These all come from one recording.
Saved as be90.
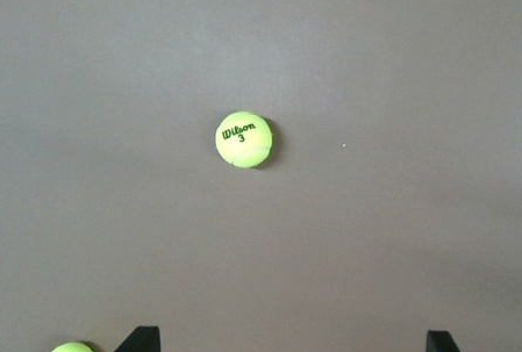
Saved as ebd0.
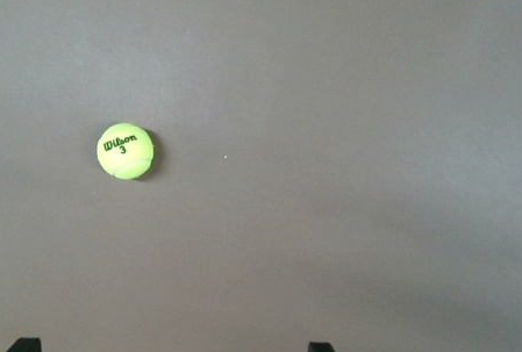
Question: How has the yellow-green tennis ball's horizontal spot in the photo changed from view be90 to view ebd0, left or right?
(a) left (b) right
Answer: (a)

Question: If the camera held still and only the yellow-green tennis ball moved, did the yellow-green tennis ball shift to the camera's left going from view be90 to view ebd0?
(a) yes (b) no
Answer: (a)

